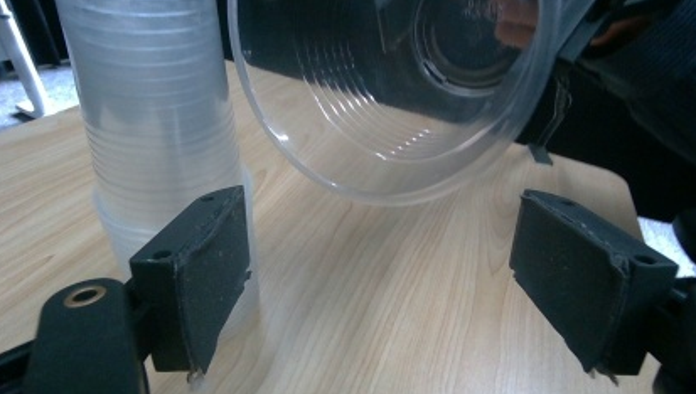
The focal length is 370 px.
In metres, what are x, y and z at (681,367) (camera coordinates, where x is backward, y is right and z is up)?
(-0.060, 0.055, -0.028)

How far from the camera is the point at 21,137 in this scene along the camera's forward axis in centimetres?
35.6

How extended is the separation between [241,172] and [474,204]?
0.245 meters

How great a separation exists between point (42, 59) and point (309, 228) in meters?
2.216

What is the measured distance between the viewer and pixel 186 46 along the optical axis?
0.414 ft

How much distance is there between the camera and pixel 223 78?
0.150 meters

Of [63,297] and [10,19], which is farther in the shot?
[10,19]

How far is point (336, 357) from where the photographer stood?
0.702ft

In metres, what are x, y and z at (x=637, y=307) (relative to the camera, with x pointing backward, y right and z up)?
(-0.064, 0.051, -0.020)

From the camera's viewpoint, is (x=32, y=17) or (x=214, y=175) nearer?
(x=214, y=175)

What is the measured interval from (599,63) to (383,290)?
0.664 feet

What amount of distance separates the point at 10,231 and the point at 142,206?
0.647 feet

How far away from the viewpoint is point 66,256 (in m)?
0.250

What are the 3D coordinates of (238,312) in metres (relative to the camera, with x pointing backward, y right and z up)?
(-0.213, -0.064, -0.068)

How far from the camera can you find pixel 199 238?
76 millimetres

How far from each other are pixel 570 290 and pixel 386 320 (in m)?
0.174

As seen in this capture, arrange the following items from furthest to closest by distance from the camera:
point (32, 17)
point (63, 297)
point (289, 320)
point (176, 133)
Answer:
point (32, 17) > point (289, 320) > point (176, 133) > point (63, 297)

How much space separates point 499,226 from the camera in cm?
32.9

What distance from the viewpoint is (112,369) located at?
50 millimetres

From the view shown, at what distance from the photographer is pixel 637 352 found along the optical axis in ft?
0.221

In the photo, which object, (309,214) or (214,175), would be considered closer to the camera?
(214,175)

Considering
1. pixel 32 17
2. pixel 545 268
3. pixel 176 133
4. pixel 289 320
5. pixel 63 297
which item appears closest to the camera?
pixel 63 297

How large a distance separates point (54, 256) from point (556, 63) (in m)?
0.312
